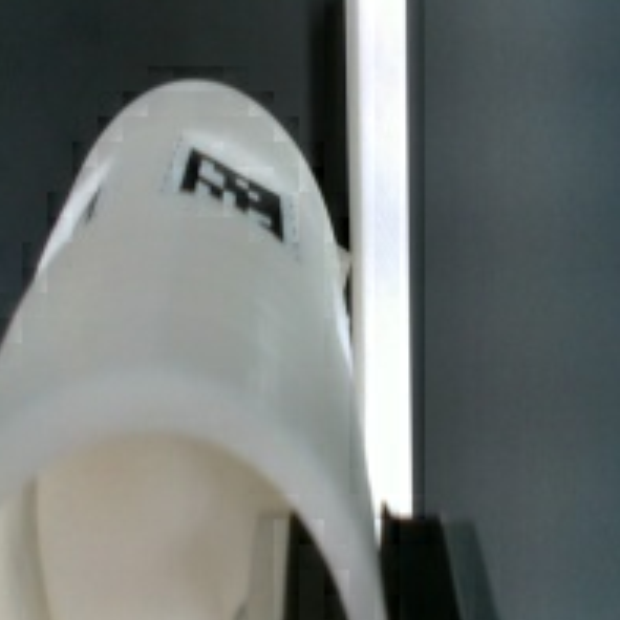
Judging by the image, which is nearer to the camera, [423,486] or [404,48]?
[404,48]

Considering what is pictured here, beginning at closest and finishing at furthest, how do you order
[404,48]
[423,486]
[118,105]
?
[404,48]
[118,105]
[423,486]

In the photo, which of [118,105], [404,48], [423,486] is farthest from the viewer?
[423,486]

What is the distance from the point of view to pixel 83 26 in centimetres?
22.0

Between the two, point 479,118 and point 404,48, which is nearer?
point 404,48

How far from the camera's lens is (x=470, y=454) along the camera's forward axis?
0.247 meters

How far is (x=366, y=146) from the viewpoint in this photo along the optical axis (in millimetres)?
203

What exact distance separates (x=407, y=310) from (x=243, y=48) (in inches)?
3.92

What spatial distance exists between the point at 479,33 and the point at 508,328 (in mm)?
83

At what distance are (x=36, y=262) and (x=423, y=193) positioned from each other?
177mm

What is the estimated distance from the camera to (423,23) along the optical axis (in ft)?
0.765

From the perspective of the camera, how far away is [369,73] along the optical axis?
201 mm

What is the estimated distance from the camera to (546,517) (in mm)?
253

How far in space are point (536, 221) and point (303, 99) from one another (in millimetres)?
121

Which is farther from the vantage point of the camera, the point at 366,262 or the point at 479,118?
the point at 479,118

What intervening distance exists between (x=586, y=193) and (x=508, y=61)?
0.056 meters

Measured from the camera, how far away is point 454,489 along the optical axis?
0.248m

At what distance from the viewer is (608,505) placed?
25.6 cm

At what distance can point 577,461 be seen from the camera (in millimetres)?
253

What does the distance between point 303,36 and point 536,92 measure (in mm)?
116

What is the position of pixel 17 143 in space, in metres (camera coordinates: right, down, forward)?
(-0.127, -0.041, 0.220)

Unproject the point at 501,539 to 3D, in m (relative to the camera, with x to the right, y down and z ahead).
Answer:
(0.098, 0.066, 0.251)

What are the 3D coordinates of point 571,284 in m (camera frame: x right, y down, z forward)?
(0.132, -0.007, 0.247)
